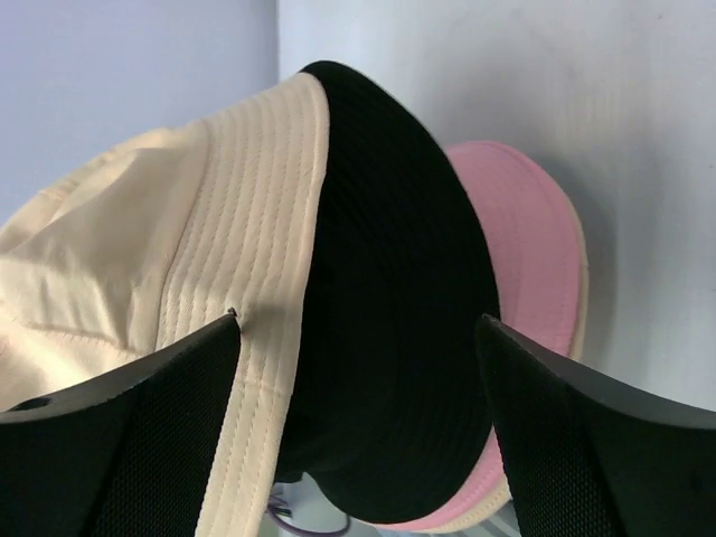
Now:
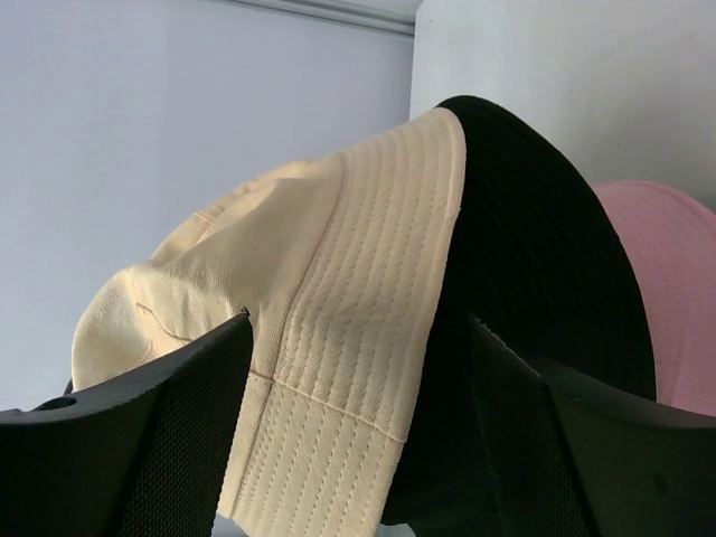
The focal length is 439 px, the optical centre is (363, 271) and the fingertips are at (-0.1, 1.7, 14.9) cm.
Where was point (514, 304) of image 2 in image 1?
[384, 260]
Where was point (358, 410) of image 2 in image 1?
[245, 372]
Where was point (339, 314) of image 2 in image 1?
[217, 284]
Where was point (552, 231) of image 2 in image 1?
[411, 191]
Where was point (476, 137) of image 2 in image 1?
[339, 102]
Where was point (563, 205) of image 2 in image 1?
[420, 168]
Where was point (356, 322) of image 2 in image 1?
[234, 289]
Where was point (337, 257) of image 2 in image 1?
[210, 227]
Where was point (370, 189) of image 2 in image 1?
[239, 157]
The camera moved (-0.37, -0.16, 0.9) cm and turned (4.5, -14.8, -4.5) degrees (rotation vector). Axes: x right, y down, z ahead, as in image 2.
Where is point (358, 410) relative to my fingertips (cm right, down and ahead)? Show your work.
In image 1: (245, 372)
Lens distortion: small, but the point shifts too little to triangulate reliably
Depth by eye: about 15.7 cm
Right of the camera = (x - centre x) * depth / focal length = (358 - 363) * 15.7 / 439 = -0.2 cm
Down from the camera = (y - centre y) * depth / focal length = (410 - 271) * 15.7 / 439 = 5.0 cm
Offset = (right, down, depth) - fingertips = (-0.2, 5.0, 15.7) - (-0.1, 1.7, 14.9) = (-0.1, 3.3, 0.8) cm
Between the fingers? no
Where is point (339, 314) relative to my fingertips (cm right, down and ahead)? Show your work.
In image 1: (217, 284)
Lens distortion: small
With the camera's turn undone = (217, 284) rotated by (-4.5, 14.8, 4.5) degrees = (333, 311)
Shift in x = 333 - 339 = -6 px, too small to triangulate
Depth by eye: about 16.4 cm
Right of the camera = (x - centre x) * depth / focal length = (339 - 363) * 16.4 / 439 = -0.9 cm
Down from the camera = (y - centre y) * depth / focal length = (314 - 271) * 16.4 / 439 = 1.6 cm
Offset = (right, down, depth) - fingertips = (-0.9, 1.6, 16.4) - (-0.1, 1.7, 14.9) = (-0.8, -0.1, 1.5) cm
Between the fingers? maybe
